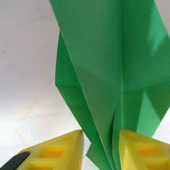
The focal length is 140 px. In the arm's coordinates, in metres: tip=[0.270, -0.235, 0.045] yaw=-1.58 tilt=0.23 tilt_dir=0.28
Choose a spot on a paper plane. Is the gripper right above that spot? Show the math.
Paper plane: pixel (127, 63)
Where the gripper would land: (100, 136)
Offset right in the picture ≈ 0.019 m
Offset up in the picture ≈ 0.047 m
Picture right, in the arm's axes = (cos(yaw), sin(yaw)) = (cos(-1.58), sin(-1.58)) = (-0.009, -1.000)
Picture up, in the arm's axes = (-sin(yaw), cos(yaw)) = (1.000, -0.009)
Move = offset right × picture right + offset up × picture up = 0.019 × (-0.009, -1.000) + 0.047 × (1.000, -0.009) = (0.047, -0.019) m
Goal = tip + move = (0.270, -0.235) + (0.047, -0.019) = (0.317, -0.254) m
Distance to move = √(0.047² + (-0.019)²) = 0.051 m
Lined up (within 0.02 m)? 0.051 ≥ 0.02, so no
